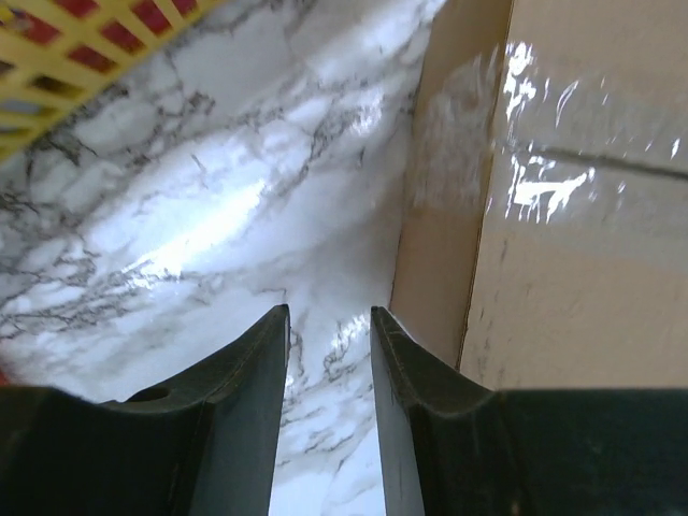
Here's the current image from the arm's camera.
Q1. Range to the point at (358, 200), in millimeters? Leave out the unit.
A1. 227

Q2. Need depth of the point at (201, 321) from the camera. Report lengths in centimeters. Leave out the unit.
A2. 22.7

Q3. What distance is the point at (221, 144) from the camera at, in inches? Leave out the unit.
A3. 8.5

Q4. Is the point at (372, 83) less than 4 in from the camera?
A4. no

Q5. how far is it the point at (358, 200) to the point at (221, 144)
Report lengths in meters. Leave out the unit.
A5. 0.076

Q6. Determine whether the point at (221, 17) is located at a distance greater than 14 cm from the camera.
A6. yes

